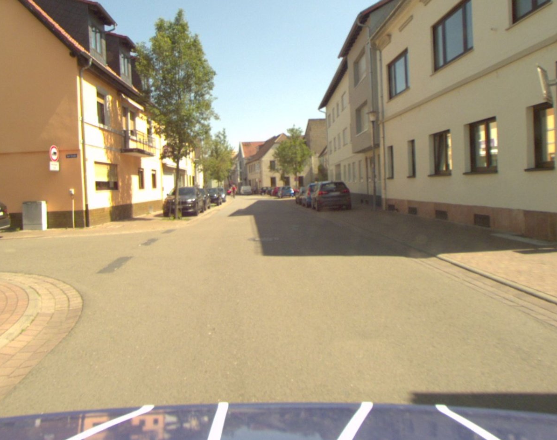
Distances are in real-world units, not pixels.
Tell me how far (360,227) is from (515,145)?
4.14 meters

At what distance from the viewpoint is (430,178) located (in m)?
16.0

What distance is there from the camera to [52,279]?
738cm

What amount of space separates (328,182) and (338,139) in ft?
58.3

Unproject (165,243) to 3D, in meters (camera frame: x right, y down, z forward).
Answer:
(-3.20, 0.64, 11.39)

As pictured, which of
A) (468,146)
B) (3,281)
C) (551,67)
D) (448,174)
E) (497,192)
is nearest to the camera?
(3,281)

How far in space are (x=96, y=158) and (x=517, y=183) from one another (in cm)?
1424

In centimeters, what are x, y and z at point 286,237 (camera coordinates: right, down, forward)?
(8, 36, 922)

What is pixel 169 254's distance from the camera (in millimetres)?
9551

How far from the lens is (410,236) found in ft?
31.5

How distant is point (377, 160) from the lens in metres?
24.3

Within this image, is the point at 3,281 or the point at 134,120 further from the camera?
the point at 134,120

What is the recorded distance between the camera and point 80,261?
353 inches

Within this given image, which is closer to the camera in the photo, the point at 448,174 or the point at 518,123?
the point at 518,123

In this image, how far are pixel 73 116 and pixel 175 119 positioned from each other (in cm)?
631

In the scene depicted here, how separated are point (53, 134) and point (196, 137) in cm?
669

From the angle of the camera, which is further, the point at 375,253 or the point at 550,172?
the point at 550,172

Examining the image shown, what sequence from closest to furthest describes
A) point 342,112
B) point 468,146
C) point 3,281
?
point 3,281
point 468,146
point 342,112

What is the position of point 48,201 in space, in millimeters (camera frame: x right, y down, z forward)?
(-8789, -702, 15012)

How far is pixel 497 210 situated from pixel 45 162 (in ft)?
48.9

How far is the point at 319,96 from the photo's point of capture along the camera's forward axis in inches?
1740

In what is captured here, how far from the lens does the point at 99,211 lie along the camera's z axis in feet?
54.6

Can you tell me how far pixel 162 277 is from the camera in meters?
7.27
